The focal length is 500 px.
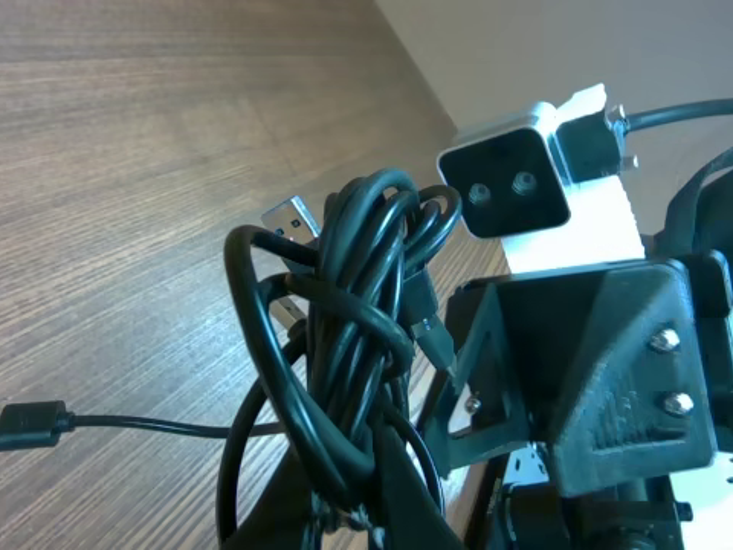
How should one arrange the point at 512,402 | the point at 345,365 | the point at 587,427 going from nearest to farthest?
the point at 345,365
the point at 587,427
the point at 512,402

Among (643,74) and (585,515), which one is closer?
(585,515)

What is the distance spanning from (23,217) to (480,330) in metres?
0.262

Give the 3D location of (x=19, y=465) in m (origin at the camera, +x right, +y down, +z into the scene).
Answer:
(-0.166, 0.091, 0.229)

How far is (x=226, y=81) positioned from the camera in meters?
0.459

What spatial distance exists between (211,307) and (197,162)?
125mm

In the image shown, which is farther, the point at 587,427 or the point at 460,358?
the point at 460,358

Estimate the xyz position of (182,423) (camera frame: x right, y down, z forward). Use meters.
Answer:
(-0.111, 0.090, 0.294)

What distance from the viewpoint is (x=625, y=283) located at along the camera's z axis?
0.505 ft

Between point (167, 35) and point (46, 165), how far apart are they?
192 millimetres

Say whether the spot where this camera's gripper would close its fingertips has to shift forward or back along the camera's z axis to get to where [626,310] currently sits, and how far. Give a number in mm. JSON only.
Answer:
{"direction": "forward", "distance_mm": 52}

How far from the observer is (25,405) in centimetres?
23.8

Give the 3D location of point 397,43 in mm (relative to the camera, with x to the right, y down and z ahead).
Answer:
(52, -385, 825)

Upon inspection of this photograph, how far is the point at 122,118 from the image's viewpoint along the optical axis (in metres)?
0.355

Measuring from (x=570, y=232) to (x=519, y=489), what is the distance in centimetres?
34.8

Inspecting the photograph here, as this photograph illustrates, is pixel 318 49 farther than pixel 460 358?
Yes

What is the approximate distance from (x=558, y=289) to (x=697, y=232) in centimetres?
7.8

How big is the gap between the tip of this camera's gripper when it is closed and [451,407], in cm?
6.7

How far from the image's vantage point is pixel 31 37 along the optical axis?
1.072ft

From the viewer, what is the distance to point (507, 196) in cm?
18.5

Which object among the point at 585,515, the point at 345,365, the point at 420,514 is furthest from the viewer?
the point at 585,515

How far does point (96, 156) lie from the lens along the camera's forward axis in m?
0.327

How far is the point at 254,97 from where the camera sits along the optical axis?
48.1 cm

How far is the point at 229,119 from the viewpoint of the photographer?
0.441 metres

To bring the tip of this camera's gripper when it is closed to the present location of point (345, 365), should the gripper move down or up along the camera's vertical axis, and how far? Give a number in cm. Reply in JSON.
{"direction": "up", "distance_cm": 1.7}

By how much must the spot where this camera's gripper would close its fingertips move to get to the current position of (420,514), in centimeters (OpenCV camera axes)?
(1.1, -0.4, -3.4)

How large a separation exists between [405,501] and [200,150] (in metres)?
0.386
